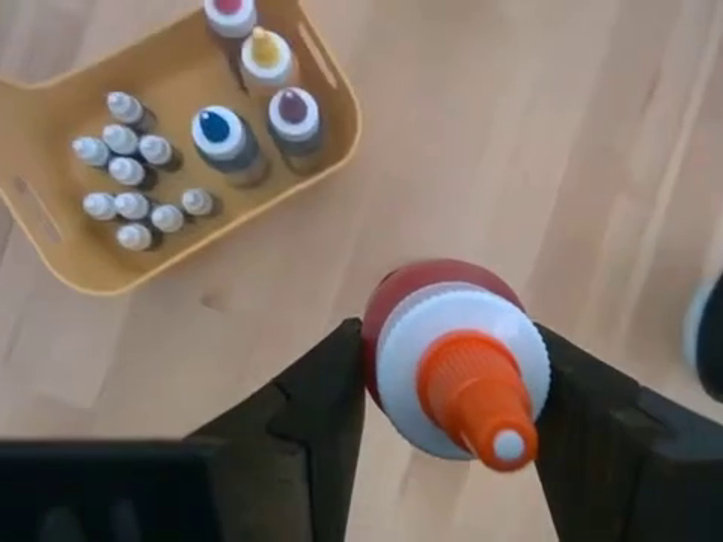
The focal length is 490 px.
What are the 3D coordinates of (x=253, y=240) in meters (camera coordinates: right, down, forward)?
(-0.078, -0.023, 0.365)

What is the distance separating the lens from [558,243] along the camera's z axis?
374mm

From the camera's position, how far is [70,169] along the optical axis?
1.154ft

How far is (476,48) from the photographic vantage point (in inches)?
14.77

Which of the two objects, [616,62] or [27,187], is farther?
[616,62]

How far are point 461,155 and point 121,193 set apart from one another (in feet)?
0.814

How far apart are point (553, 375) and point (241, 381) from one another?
0.311 meters

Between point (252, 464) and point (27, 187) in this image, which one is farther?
point (27, 187)

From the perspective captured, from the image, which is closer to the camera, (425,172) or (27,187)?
(27,187)

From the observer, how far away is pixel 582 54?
378mm

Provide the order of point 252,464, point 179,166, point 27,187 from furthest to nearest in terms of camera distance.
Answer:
point 179,166
point 27,187
point 252,464

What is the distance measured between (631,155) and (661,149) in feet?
0.090

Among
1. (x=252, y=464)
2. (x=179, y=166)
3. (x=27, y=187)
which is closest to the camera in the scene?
(x=252, y=464)

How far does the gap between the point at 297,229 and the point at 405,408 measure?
0.976 feet

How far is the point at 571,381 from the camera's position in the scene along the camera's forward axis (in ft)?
0.249

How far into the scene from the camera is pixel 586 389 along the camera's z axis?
2.81 inches

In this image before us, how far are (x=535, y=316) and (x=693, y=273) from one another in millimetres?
139

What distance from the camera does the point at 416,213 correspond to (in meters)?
0.371

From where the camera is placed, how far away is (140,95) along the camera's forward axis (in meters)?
0.351

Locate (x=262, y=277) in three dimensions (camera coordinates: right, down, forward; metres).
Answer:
(-0.071, 0.005, 0.364)

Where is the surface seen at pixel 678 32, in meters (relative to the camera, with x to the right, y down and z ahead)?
(0.262, -0.197, 0.381)

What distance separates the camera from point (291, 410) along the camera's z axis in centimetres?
6.7

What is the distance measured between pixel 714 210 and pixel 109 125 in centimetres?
45.6
